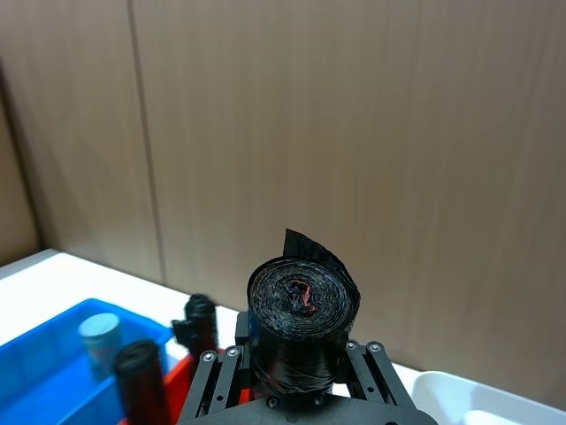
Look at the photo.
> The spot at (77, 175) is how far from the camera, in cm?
Approximately 72.3 cm
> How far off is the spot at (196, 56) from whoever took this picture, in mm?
Approximately 515 mm
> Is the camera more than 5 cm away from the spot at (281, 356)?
Yes
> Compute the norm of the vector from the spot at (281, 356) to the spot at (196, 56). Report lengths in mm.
Approximately 502 mm
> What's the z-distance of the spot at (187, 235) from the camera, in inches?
Approximately 25.2 in
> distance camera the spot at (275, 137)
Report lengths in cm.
Approximately 50.0 cm
